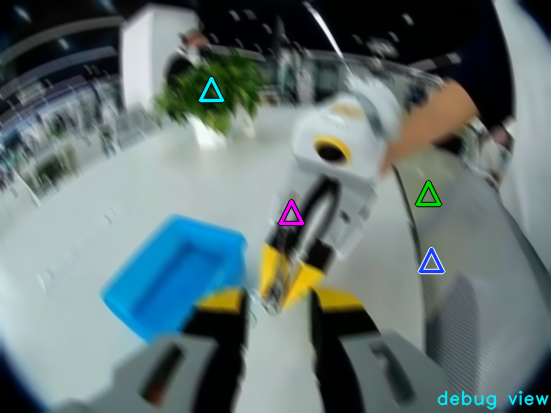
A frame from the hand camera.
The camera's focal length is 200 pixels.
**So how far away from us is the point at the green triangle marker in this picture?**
199.9 centimeters.

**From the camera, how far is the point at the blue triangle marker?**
24.6 centimeters.

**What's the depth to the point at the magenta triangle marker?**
18.1 centimeters.

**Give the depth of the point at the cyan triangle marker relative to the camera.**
47.5 centimeters.

